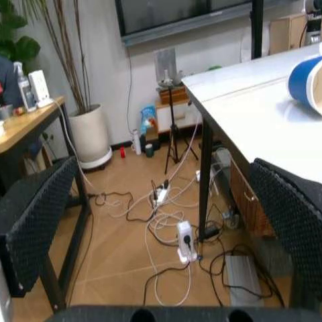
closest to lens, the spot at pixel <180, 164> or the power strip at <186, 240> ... power strip at <186, 240>
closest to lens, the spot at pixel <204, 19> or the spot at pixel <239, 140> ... spot at pixel <239, 140>
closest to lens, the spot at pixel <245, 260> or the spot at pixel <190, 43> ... spot at pixel <245, 260>
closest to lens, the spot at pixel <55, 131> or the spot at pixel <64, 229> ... spot at pixel <64, 229>
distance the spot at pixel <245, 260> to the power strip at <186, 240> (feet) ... 1
